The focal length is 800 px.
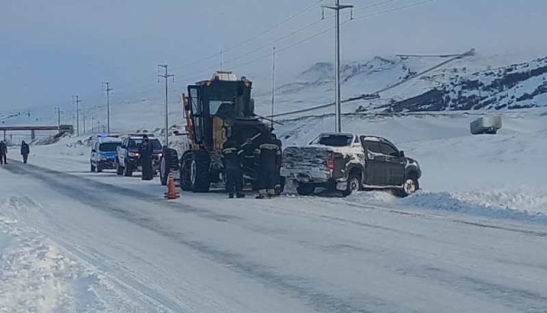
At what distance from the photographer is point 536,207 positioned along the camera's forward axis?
1783cm

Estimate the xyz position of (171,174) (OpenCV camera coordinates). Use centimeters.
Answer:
(-283, 49, 2209)

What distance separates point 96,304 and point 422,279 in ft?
12.7

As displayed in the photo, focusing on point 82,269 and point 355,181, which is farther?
point 355,181

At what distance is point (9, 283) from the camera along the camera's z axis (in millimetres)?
8875

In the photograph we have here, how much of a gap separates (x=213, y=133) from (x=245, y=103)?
135 centimetres

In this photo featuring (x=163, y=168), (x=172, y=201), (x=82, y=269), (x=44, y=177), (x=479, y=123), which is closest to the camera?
(x=82, y=269)

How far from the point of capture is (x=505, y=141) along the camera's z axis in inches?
1591

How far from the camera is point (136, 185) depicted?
2781 centimetres

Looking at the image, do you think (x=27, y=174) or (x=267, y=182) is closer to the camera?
(x=267, y=182)

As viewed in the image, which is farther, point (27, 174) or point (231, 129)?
point (27, 174)

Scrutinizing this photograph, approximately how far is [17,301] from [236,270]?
3080mm

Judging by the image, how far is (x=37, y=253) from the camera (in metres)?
11.0

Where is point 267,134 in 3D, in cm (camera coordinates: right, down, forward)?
(-19, -63, 2294)

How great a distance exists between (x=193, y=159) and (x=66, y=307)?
16.2m

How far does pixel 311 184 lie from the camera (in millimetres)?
22375

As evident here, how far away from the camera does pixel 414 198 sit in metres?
20.2

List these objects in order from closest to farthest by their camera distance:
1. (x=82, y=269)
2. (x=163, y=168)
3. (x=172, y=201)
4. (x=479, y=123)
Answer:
(x=82, y=269)
(x=172, y=201)
(x=163, y=168)
(x=479, y=123)

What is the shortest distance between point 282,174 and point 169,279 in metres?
12.9

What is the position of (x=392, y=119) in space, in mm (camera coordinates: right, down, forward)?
(8873, -2746, 59375)

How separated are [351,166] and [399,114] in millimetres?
41409

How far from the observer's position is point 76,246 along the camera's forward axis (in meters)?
12.4

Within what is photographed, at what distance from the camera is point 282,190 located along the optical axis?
23.0 metres
